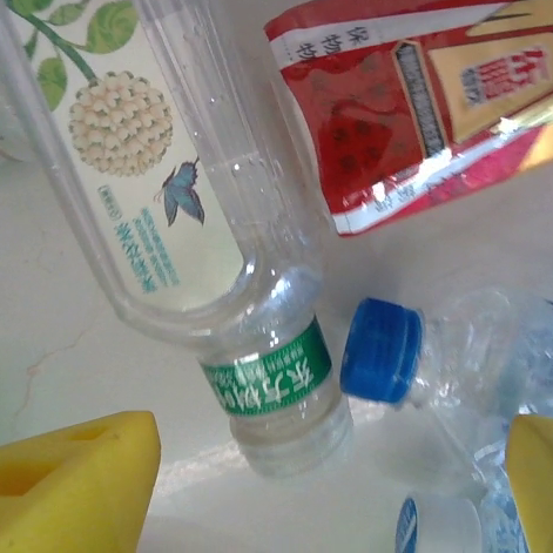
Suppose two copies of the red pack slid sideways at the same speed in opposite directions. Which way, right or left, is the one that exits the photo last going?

Left.

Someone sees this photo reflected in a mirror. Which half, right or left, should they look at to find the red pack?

Left.

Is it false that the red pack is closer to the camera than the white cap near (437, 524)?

No.

